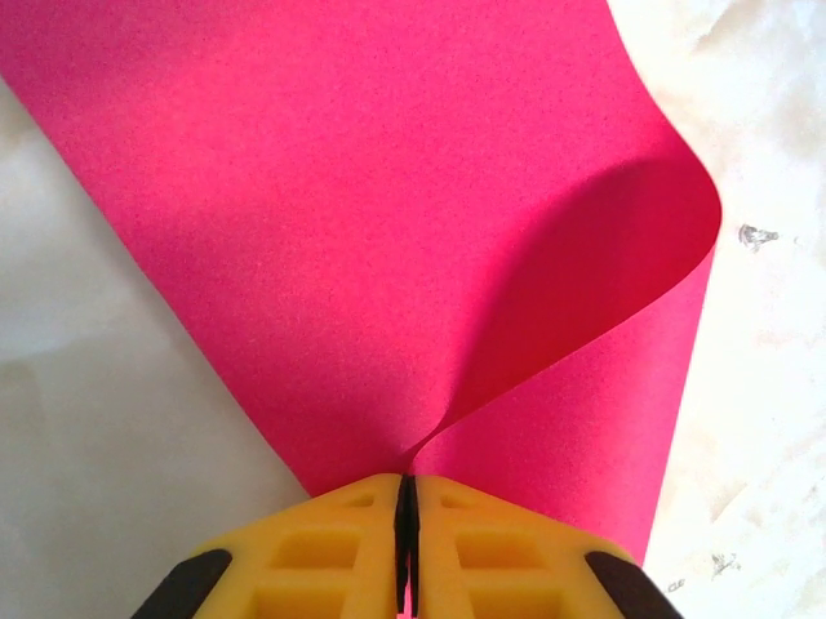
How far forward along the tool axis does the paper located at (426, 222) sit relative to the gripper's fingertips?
18 millimeters
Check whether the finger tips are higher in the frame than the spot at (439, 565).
yes
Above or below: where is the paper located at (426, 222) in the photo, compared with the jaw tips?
above
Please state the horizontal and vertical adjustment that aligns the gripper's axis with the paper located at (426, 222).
right 3 millimeters / up 47 millimeters
